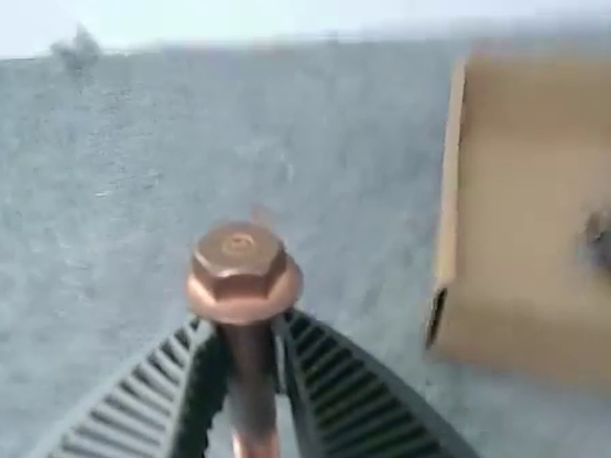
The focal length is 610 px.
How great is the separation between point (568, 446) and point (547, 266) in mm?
75

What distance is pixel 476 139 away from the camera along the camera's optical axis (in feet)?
0.99

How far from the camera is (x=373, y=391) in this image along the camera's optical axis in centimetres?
9.7

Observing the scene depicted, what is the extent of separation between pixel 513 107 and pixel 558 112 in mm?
21

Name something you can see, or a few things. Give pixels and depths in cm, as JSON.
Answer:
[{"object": "box", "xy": [542, 205], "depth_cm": 27.2}]

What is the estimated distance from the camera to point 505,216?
0.27m

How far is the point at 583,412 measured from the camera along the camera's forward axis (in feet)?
0.67

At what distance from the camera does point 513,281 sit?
0.795 feet

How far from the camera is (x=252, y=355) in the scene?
0.389 feet

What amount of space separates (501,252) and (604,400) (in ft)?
0.23

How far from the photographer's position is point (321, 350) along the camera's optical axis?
10.9 cm

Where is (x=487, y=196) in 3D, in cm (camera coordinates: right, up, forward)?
(8.1, 1.4, 27.7)

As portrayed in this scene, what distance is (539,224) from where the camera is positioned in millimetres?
264

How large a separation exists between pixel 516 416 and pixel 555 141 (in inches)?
5.86

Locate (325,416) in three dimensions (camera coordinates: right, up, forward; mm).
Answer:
(3, -29, 95)
